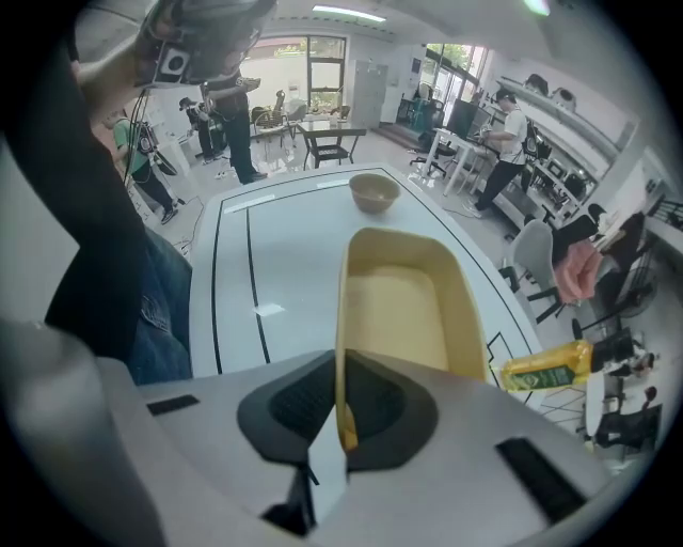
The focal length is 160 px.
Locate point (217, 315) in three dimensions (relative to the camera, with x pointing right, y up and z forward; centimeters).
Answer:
(-19.3, -7.3, 21.0)

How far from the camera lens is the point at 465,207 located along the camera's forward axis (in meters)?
1.798

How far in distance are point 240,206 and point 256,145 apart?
3.864 metres

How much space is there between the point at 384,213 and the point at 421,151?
3800mm

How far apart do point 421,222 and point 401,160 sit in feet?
9.577

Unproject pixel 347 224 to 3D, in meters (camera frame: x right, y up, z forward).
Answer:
(0.014, 0.092, 0.322)

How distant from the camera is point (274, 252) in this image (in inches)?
10.94

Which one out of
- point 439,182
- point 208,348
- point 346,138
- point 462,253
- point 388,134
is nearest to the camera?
point 208,348

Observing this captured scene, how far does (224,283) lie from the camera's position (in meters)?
0.240

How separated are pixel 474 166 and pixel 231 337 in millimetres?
2908

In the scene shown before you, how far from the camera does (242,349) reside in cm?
18.9

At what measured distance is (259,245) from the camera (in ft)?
0.939

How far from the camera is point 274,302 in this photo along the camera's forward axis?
9.04 inches

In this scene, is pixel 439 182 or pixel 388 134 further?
pixel 388 134

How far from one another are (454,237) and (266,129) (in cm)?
319.9

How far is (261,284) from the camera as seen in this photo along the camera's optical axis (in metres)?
0.244

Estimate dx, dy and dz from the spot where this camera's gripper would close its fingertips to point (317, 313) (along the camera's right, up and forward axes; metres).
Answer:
(-0.026, -0.011, 0.119)

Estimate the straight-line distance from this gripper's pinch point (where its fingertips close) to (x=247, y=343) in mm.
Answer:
160

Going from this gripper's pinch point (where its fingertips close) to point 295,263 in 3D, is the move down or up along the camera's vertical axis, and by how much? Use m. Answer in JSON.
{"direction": "up", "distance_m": 0.063}

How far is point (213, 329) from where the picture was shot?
0.199 metres

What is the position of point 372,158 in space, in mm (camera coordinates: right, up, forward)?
(556, 1886, 2386)

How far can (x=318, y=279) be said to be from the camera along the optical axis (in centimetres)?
25.5

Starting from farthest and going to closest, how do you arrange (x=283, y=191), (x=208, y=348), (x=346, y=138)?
(x=346, y=138), (x=283, y=191), (x=208, y=348)

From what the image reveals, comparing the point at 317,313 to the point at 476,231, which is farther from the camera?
the point at 476,231

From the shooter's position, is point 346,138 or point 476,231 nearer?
point 476,231

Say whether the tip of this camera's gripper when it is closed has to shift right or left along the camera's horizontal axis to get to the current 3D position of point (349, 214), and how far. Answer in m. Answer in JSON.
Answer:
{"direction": "right", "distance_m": 0.027}

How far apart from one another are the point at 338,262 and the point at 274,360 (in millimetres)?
180
